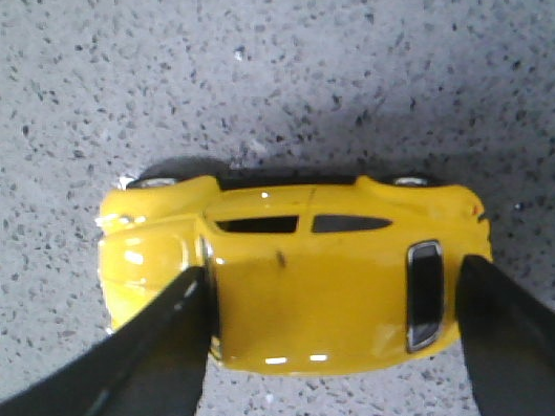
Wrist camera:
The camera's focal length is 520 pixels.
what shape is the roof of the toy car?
roughly rectangular with rounded corners
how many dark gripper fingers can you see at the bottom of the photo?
there are two dark gripper fingers.
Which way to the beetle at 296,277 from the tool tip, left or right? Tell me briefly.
Aligning the TCP with the beetle at 296,277 requires a shift to the left.
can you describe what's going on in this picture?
a shiny yellow toy car with dark windows is sitting on a grey speckled surface, seen from above. two blurry dark gripper fingers reach in from the lower corners, on either side of the car.
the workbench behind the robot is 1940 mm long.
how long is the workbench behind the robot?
the workbench is 1940 mm long.
